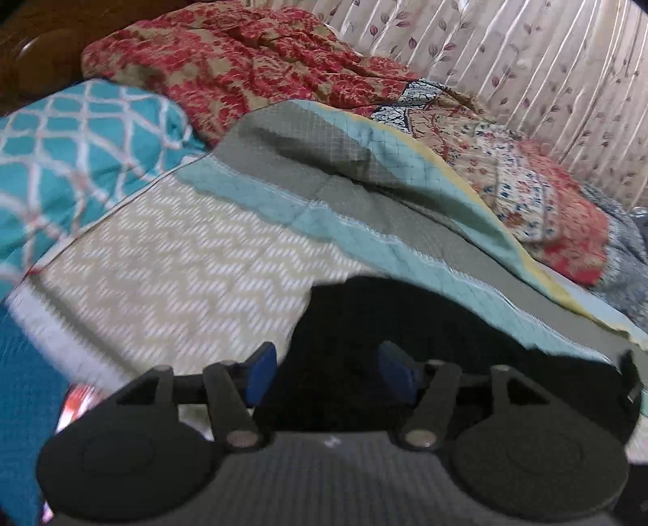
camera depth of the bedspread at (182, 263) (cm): 30.2
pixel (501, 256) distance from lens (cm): 47.4
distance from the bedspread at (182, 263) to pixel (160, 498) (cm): 30.2
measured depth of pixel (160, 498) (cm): 3.7
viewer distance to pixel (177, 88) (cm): 43.4
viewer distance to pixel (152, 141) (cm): 38.9
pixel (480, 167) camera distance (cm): 50.6
